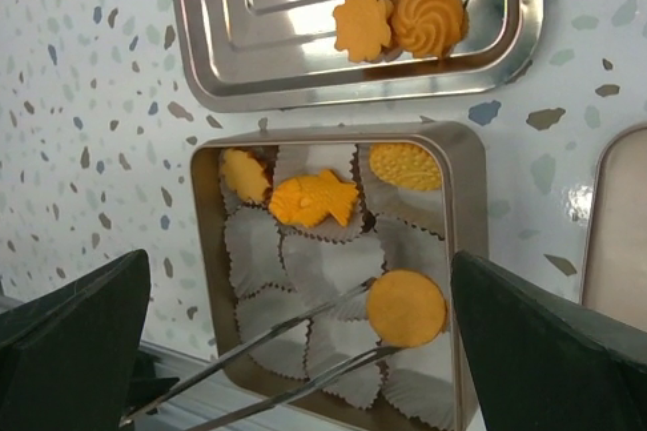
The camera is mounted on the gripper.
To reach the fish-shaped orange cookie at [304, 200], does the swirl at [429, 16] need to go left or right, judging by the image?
Left
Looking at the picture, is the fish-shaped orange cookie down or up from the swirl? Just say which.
Down
